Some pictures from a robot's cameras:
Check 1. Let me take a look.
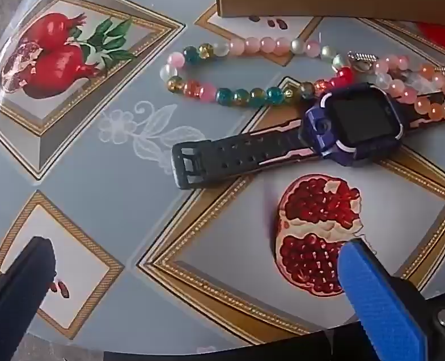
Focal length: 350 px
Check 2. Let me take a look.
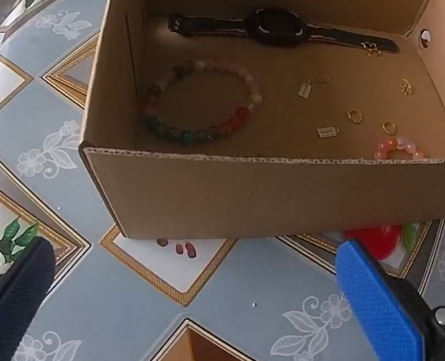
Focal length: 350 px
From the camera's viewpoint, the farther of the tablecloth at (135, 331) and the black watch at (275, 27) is the black watch.
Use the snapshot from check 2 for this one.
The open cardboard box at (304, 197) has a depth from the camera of 5.7 in.
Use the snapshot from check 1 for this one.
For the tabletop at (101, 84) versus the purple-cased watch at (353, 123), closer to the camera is the purple-cased watch.
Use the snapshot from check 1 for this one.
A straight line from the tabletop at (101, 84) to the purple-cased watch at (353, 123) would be 5.5 in long.
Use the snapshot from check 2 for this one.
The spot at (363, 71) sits 11.1 in from the camera.
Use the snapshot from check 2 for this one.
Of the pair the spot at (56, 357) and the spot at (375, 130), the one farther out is the spot at (375, 130).
